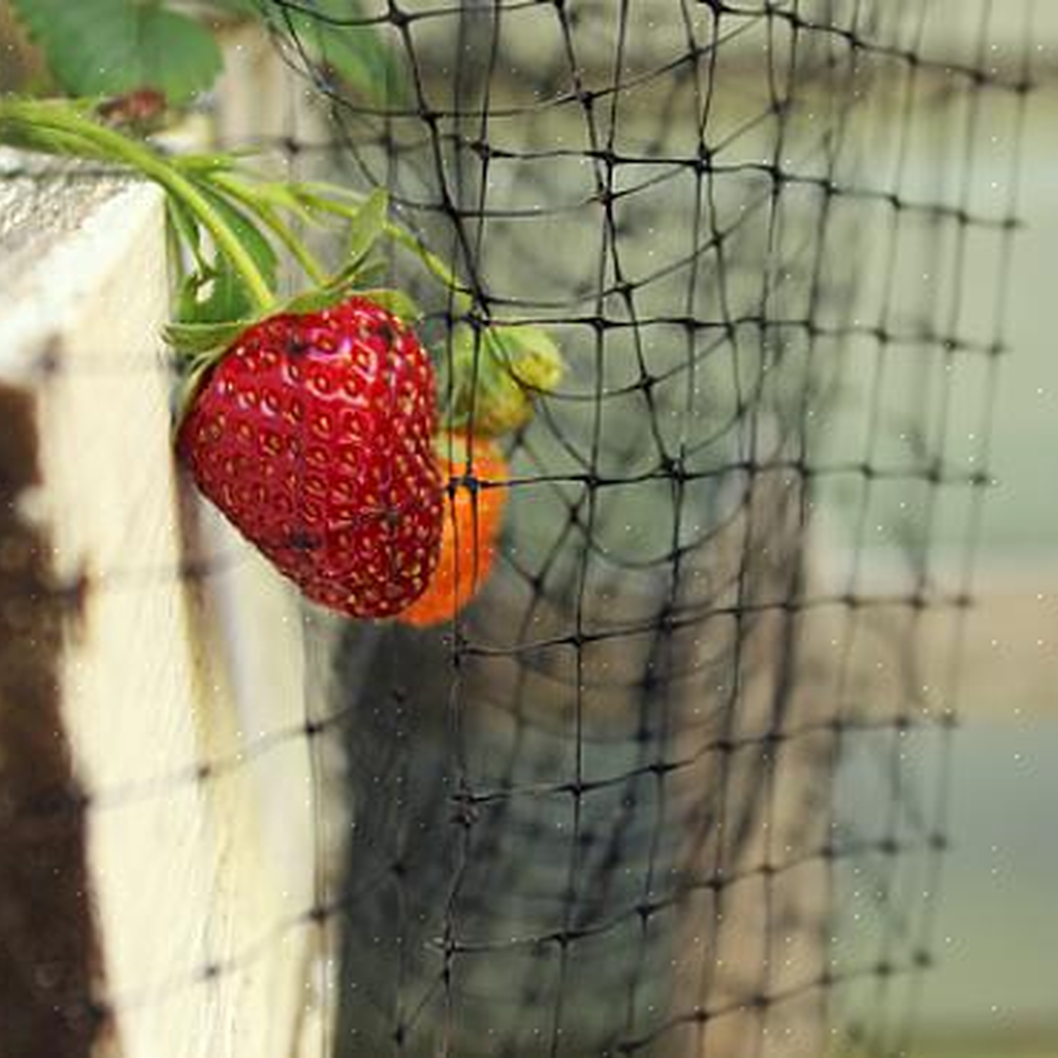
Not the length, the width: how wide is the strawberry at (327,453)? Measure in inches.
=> 1.1 in.
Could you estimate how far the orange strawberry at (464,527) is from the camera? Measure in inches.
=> 16.8 in.
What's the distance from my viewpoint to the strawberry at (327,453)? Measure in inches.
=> 14.8 in.
